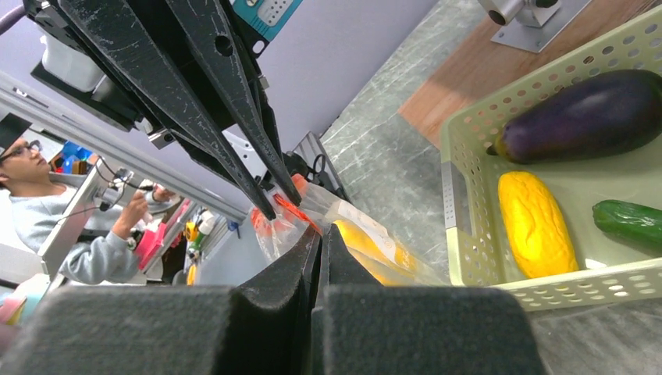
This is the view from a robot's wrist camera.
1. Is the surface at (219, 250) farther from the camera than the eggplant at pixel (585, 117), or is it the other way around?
My answer is the surface at (219, 250).
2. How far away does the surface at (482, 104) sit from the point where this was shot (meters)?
The surface at (482, 104) sits about 0.365 m away.
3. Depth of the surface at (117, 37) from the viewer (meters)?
It's about 0.139 m away.
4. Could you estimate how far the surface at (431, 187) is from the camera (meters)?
Estimated at 0.472 m.
